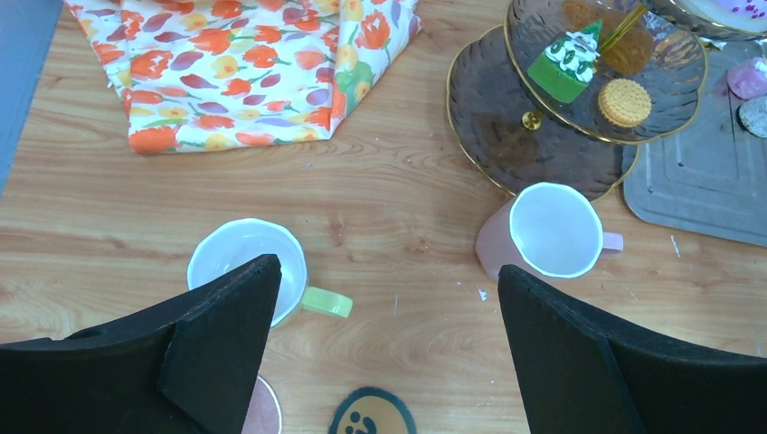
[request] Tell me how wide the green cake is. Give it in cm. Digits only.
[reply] 4.2
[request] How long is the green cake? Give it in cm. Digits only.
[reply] 6.7
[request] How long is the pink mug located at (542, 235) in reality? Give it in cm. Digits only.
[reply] 11.3
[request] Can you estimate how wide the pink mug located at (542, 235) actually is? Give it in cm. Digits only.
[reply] 7.9
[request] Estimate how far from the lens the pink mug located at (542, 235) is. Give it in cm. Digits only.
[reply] 37.0
